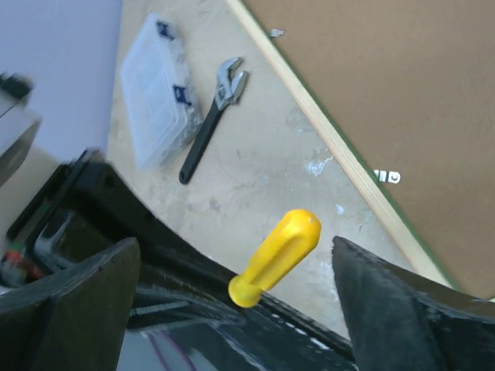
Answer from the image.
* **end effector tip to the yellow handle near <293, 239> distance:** 1.0 in
